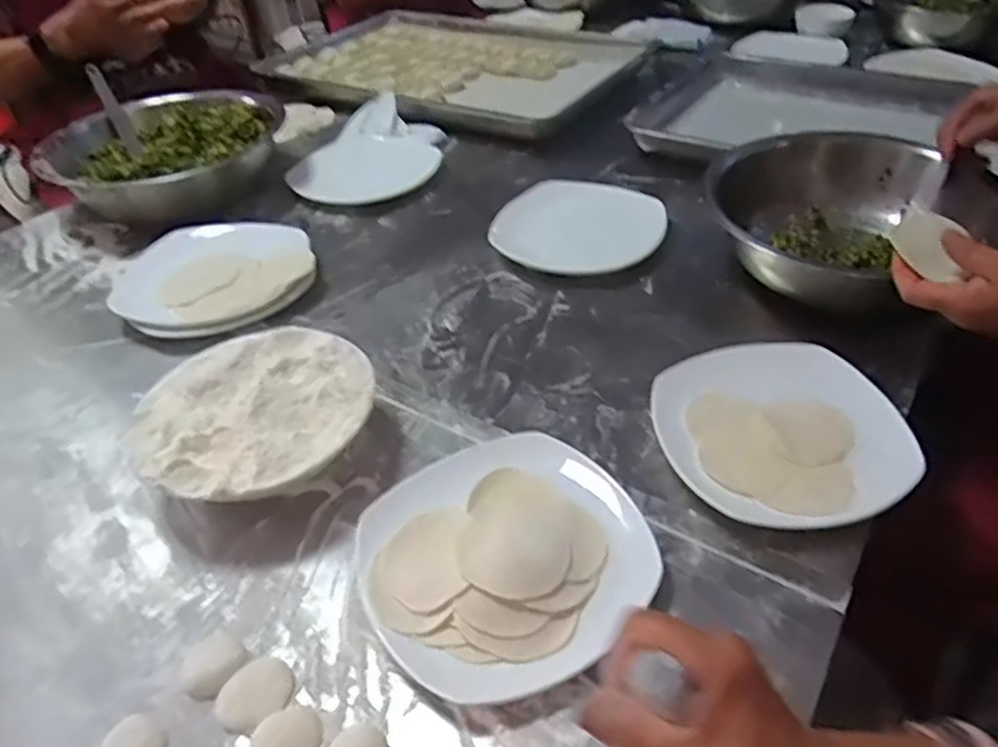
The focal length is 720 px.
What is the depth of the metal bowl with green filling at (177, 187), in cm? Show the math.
Edge pixels: (28, 165), (282, 122)
Physical size ≈ 33.0 cm
Size in pixels = √((282 − 28)² + (165 − 122)²) = 258 px
Depth = focal length × physical size / size in pixels = 720 × 33.0 / 258 = 92.1 cm
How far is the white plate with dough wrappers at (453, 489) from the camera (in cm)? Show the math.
Edge pixels: (380, 642), (631, 498)
Physical size ≈ 18.9 cm
Size in pixels = √((631 − 380)² + (642 − 498)²) = 289 px
Depth = focal length × physical size / size in pixels = 720 × 18.9 / 289 = 47.1 cm
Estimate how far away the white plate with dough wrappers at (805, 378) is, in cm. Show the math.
Edge pixels: (656, 436), (915, 436)
Physical size ≈ 19.9 cm
Size in pixels = 915 − 656 = 259 px
Depth = focal length × physical size / size in pixels = 720 × 19.9 / 259 = 55.3 cm
